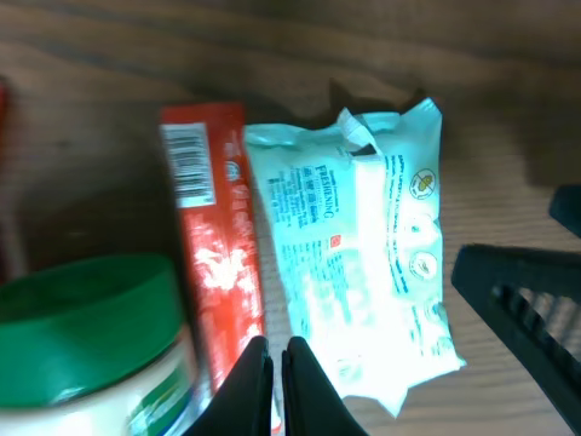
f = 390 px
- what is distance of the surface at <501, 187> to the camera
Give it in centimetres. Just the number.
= 20.0
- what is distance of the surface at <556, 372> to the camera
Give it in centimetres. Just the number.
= 10.4
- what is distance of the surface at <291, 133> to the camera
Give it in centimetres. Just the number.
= 16.1
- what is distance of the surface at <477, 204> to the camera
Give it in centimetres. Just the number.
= 19.8
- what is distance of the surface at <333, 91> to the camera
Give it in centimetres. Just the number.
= 17.3
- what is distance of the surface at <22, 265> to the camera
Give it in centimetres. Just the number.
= 15.3
